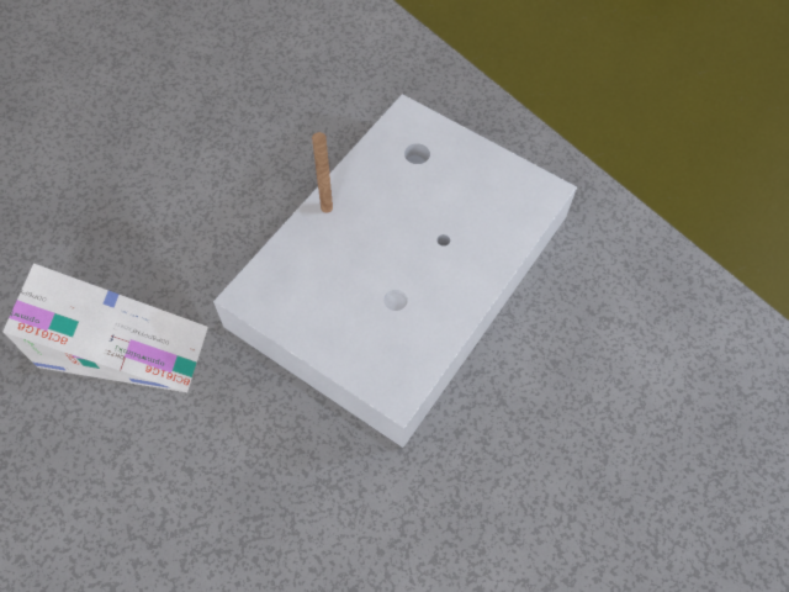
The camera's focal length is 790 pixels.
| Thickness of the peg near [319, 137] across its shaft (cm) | 0.8 centimeters |
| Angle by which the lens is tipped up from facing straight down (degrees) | 28° |
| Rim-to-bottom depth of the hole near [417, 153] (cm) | 1.2 centimeters |
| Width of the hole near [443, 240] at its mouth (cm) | 0.8 centimeters |
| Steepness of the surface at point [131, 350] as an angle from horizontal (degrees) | 28° |
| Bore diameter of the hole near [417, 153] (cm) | 1.7 centimeters |
